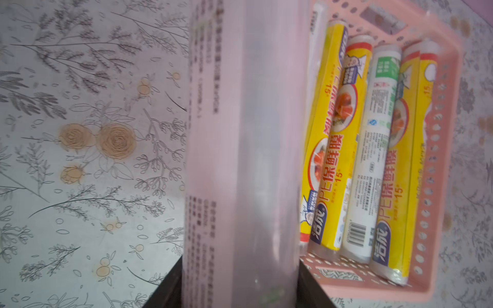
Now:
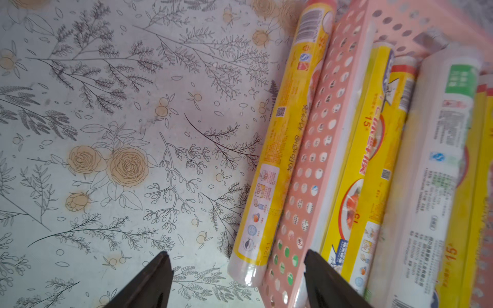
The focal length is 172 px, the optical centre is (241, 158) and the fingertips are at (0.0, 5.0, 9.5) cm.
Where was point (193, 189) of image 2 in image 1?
[178, 158]
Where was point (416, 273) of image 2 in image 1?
[362, 202]
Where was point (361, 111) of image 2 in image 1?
[322, 80]
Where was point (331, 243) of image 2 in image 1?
[303, 194]
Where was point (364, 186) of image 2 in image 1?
[328, 145]
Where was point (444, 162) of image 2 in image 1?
[376, 125]
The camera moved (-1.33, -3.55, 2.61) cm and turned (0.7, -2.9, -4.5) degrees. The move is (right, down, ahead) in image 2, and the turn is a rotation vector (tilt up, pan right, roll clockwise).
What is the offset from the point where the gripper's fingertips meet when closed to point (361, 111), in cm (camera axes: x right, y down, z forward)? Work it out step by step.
In image 1: (322, 80)
Lens distortion: small
Without the rotation = (322, 80) rotated by (-0.7, 2.9, 4.5) degrees = (338, 88)
Parallax in x = 338 - 361 = -23 px
Pixels from centre = 338 - 241 = 97 px
Depth = (focal length * move right - pixels from centre * move ahead) / parallax = (172 * (-1.33) - 97 * 2.61) / (-23) = (-228.76 - 253.17) / (-23) = -481.93 / (-23) = 21.0 cm
Right of the camera ~ 14.7 cm
Down from the camera ~ -5.4 cm
Offset = (right, down, depth) - fingertips = (14.7, -5.4, 21.0) - (0.0, 5.0, 9.5) = (14.7, -10.4, 11.5) cm
If I closed now, would that point be between the fingertips? no
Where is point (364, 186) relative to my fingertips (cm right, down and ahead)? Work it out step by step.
In image 1: (328, 145)
Lens distortion: small, but non-square pixels can throw off triangulation
Depth ~ 20.5 cm
Right of the camera ~ 14.8 cm
Down from the camera ~ 3.2 cm
Offset = (right, down, depth) - fingertips = (14.8, 3.2, 20.5) - (0.0, 5.0, 9.5) = (14.8, -1.8, 11.0) cm
If I closed now, would that point be between the fingertips? no
